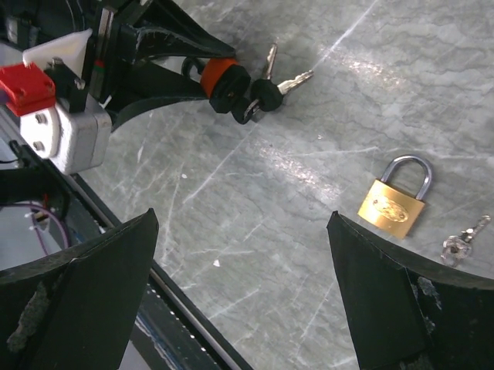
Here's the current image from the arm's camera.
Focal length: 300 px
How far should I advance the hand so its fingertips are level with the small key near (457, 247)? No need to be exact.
2 centimeters
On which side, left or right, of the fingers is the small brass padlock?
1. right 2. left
1
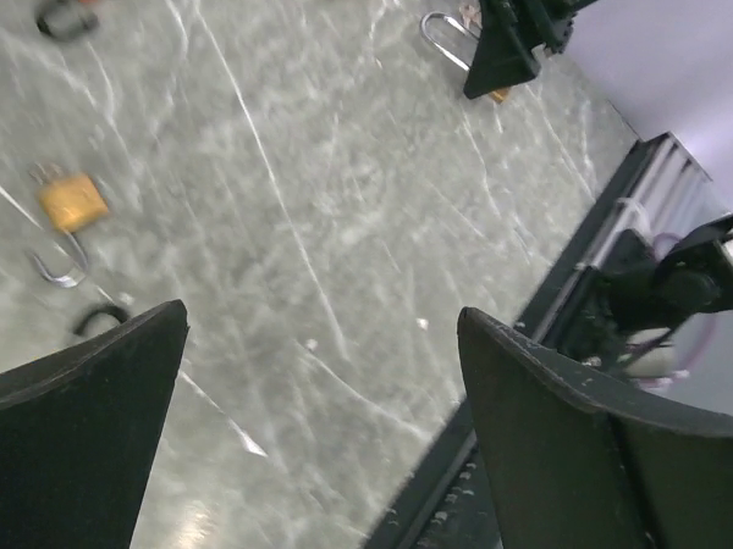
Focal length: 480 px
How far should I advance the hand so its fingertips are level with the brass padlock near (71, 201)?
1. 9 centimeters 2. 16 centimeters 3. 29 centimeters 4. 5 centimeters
2
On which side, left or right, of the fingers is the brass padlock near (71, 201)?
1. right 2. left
2
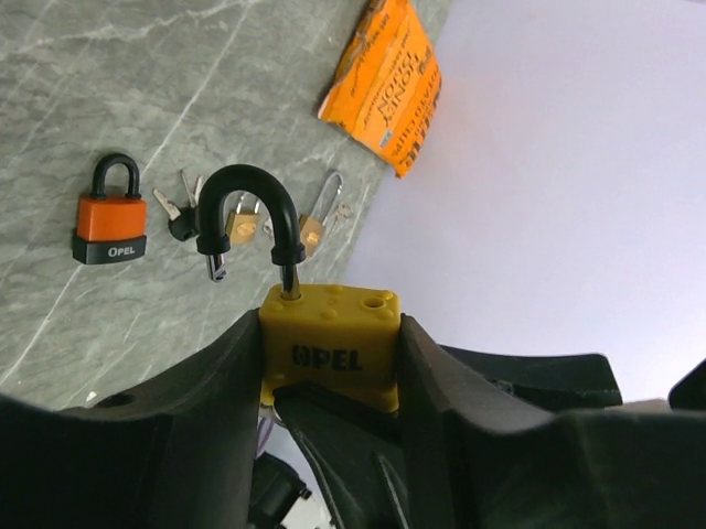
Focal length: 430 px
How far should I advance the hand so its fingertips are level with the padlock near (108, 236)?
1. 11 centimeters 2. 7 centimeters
1
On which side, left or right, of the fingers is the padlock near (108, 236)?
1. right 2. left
2
